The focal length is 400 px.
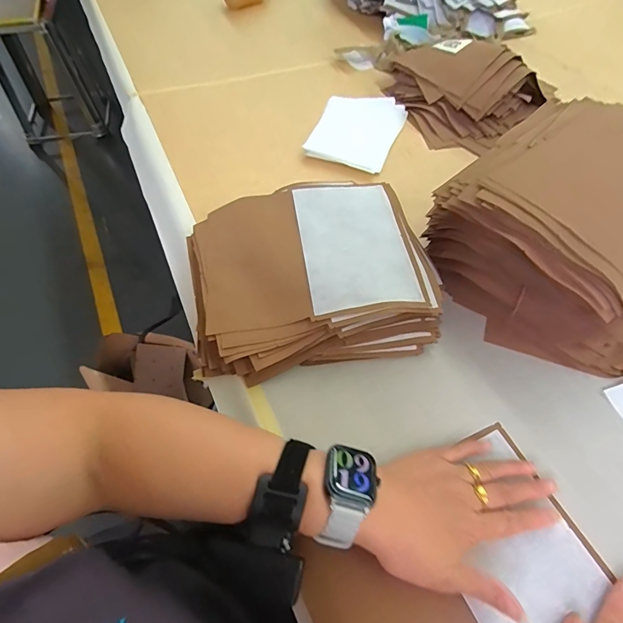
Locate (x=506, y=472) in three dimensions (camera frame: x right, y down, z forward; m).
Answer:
(0.169, 0.139, 0.345)

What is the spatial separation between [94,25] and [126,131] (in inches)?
19.08

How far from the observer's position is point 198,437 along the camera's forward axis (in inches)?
11.76

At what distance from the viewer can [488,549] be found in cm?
31.9

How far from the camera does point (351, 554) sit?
310 millimetres

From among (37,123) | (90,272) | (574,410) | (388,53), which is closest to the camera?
(574,410)

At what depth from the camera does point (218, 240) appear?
46.1cm

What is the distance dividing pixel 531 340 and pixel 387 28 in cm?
71.9

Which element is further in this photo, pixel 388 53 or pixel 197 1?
pixel 197 1

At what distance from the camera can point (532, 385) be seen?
403 millimetres

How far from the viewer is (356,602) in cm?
30.2

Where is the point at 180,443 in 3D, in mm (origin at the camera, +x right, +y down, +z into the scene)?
(-96, 97, 293)

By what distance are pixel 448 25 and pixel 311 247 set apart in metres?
0.684

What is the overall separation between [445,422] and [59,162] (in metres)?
2.010

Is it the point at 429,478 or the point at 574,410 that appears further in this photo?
the point at 574,410

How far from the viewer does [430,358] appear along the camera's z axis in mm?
415

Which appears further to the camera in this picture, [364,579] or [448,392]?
[448,392]

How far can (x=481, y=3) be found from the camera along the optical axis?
802 millimetres

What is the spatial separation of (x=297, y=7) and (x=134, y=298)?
948mm

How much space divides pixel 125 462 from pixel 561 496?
35.5cm

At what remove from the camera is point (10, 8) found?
1.534m

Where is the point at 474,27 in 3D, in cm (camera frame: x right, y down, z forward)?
(33.3, -57.9, 81.2)

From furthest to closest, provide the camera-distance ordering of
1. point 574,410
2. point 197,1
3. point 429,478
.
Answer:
point 197,1, point 574,410, point 429,478
